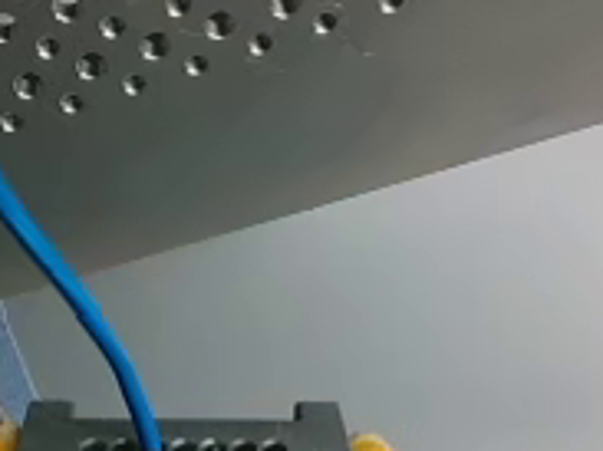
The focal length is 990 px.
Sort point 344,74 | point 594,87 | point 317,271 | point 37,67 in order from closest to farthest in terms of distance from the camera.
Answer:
1. point 37,67
2. point 344,74
3. point 594,87
4. point 317,271

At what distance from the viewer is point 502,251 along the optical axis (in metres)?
0.636

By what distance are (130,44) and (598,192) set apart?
42.2 cm

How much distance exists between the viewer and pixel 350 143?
0.337 m

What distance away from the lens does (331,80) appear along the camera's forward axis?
0.320 m

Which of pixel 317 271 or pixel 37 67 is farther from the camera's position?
pixel 317 271

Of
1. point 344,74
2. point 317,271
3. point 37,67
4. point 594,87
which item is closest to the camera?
point 37,67

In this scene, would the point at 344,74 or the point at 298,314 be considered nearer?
the point at 344,74

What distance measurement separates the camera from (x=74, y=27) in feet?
0.952

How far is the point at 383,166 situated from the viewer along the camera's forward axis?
0.345 m

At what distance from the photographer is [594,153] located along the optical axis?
655 mm

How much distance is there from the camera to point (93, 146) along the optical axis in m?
0.317

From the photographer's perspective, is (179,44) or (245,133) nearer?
(179,44)

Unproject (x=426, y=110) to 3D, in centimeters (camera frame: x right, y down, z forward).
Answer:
(4.0, -3.7, 33.4)

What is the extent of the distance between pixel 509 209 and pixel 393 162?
1.038 ft

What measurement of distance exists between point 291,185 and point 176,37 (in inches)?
2.74

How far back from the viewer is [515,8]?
0.317m

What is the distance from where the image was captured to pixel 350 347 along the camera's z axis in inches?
25.16

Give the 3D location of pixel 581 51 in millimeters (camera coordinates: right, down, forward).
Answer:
(86, -54, 332)

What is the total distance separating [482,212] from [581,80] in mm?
309

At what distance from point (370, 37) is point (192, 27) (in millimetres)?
55

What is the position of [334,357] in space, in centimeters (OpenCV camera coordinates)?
(2.1, 8.5, 64.2)
